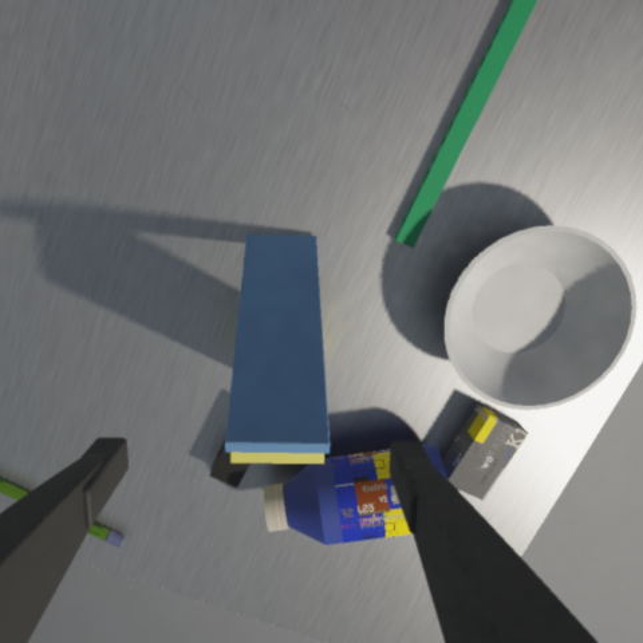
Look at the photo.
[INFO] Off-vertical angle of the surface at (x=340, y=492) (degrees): 48
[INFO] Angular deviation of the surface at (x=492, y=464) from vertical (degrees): 90
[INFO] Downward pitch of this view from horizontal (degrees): 74
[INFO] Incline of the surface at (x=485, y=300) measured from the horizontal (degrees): 0
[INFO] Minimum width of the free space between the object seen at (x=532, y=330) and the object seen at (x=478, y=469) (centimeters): 1.7
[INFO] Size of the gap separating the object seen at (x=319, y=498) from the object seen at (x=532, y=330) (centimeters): 4.7
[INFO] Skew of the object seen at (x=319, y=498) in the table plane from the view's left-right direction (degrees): 7
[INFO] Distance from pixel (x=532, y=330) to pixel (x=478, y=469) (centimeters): 10.2
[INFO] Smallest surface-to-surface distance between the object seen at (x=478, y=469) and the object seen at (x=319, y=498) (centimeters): 0.5
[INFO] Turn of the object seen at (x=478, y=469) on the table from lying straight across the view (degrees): 62
